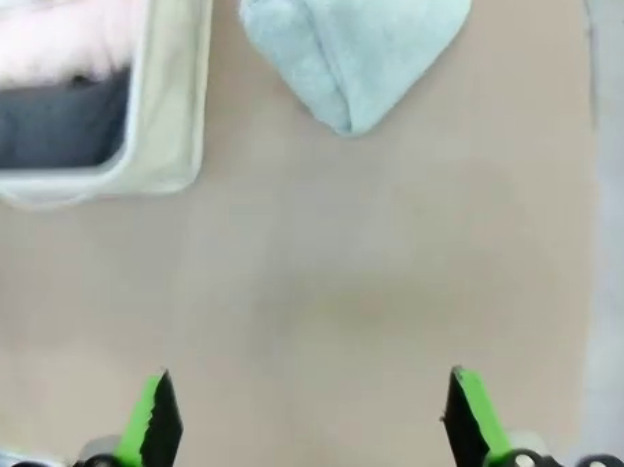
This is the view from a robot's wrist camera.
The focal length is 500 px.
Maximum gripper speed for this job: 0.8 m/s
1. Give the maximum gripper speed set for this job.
0.8 m/s
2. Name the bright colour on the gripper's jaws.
Bright green
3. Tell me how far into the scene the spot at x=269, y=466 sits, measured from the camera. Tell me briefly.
It's 43.3 cm away.
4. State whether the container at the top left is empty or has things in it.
It has things in it.
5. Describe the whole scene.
A gripper with two jaws is held over a beige surface. At the top left is a pale container holding soft pink and dark grey items, and a light blue-green folded cloth lies near the top centre. Most of the surface between the jaws and these objects is clear.
